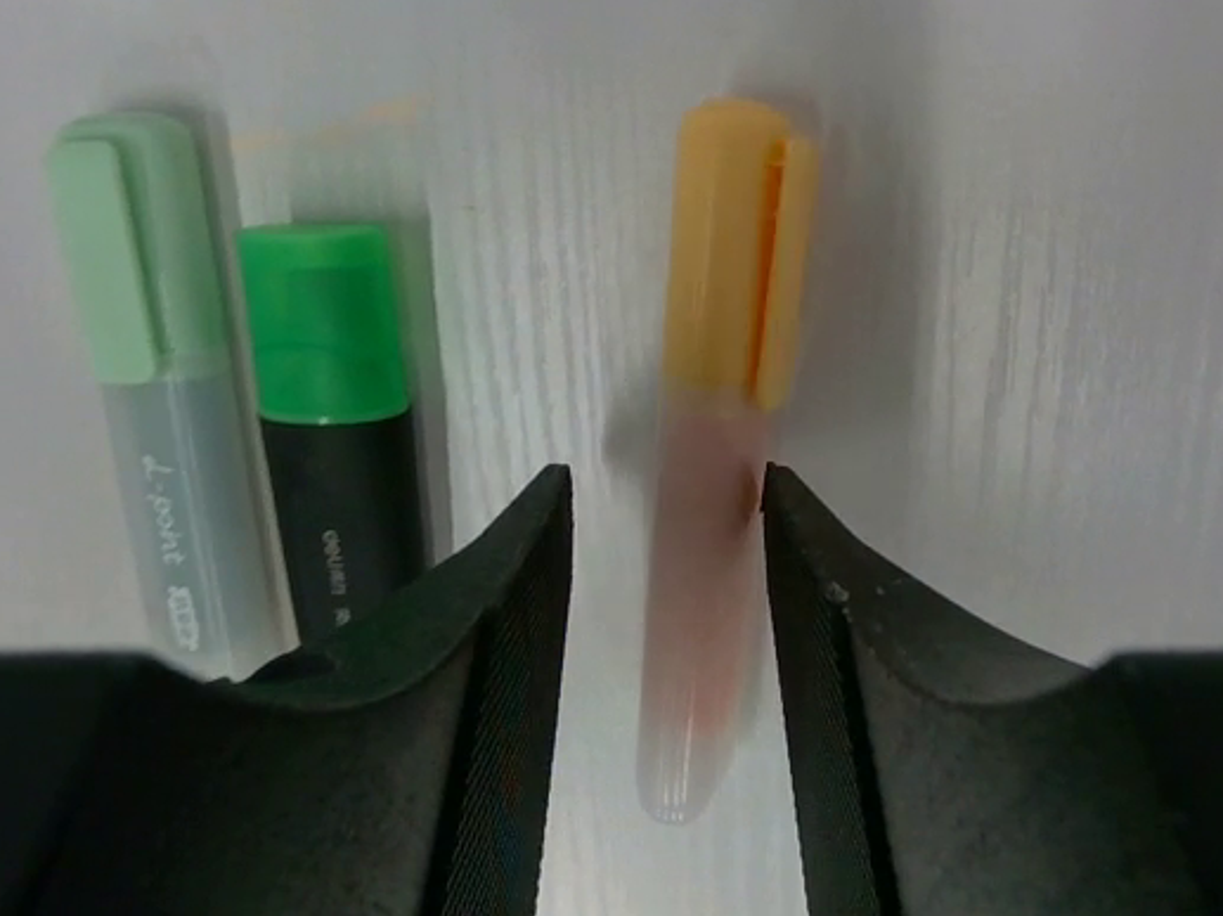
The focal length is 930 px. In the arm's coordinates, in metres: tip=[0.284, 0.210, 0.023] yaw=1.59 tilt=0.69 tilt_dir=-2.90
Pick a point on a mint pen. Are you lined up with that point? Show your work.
Mint pen: pixel (126, 173)
Where the gripper would land if it went straight down: (668, 483)
Error right in the picture ≈ -0.092 m
Error up in the picture ≈ 0.050 m
Picture right, in the arm's axes = (cos(yaw), sin(yaw)) = (cos(1.59), sin(1.59)) = (-0.019, 1.000)
Picture up, in the arm's axes = (-sin(yaw), cos(yaw)) = (-1.000, -0.019)
Move = error right * picture right + error up * picture up = -0.092 * (-0.019, 1.000) + 0.050 * (-1.000, -0.019) = (-0.048, -0.093) m
Goal = tip + move = (0.284, 0.210) + (-0.048, -0.093) = (0.236, 0.117) m
Distance to move = sqrt((-0.048)^2 + (-0.093)^2) = 0.105 m
Lined up (within 0.02 m)? 0.105 >= 0.02, so no
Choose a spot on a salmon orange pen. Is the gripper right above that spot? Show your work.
Salmon orange pen: pixel (746, 173)
Where the gripper would land if it went straight down: (668, 483)
Error right in the picture ≈ 0.013 m
Error up in the picture ≈ 0.050 m
Picture right, in the arm's axes = (cos(yaw), sin(yaw)) = (cos(1.59), sin(1.59)) = (-0.019, 1.000)
Picture up, in the arm's axes = (-sin(yaw), cos(yaw)) = (-1.000, -0.019)
Move = error right * picture right + error up * picture up = 0.013 * (-0.019, 1.000) + 0.050 * (-1.000, -0.019) = (-0.050, 0.012) m
Goal = tip + move = (0.284, 0.210) + (-0.050, 0.012) = (0.234, 0.222) m
Distance to move = sqrt((-0.050)^2 + 0.012^2) = 0.051 m
Lined up (within 0.02 m)? 0.051 >= 0.02, so no
